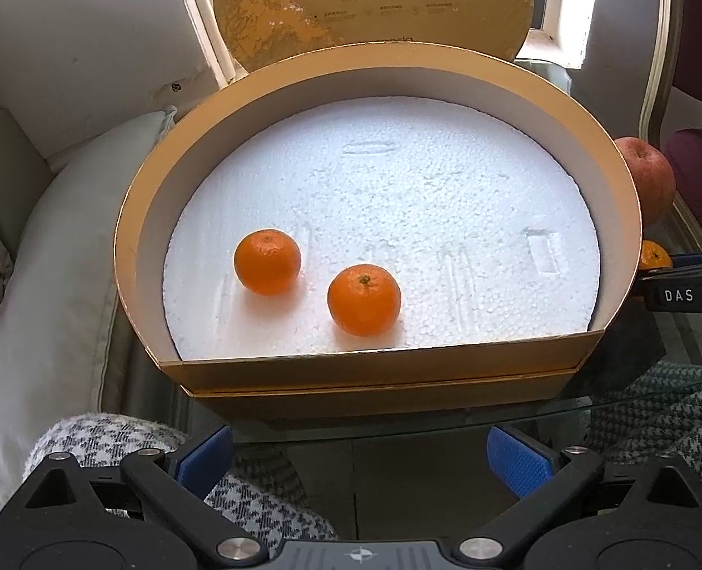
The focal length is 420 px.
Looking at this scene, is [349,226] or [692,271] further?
[349,226]

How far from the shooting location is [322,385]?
0.687 feet

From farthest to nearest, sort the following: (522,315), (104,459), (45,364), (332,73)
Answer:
(332,73) > (45,364) > (522,315) > (104,459)

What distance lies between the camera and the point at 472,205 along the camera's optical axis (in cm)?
30.6

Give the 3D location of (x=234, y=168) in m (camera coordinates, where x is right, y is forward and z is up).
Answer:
(-0.109, 0.369, 0.111)

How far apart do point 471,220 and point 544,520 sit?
25.9 centimetres

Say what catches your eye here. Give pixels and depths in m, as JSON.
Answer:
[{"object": "round gold box", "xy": [127, 250], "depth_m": 0.257}]

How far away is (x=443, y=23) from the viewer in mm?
377

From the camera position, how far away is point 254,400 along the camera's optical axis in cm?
22.2

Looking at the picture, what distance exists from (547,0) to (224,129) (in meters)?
0.569

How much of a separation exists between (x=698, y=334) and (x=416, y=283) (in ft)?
0.919

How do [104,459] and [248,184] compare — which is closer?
[104,459]

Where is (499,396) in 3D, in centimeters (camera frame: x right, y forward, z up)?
(8.5, 21.9, -6.2)

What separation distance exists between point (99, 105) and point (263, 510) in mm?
605

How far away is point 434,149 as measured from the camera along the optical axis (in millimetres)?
346

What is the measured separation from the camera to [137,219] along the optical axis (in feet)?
0.919

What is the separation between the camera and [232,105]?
1.163 ft

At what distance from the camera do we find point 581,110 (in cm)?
27.2
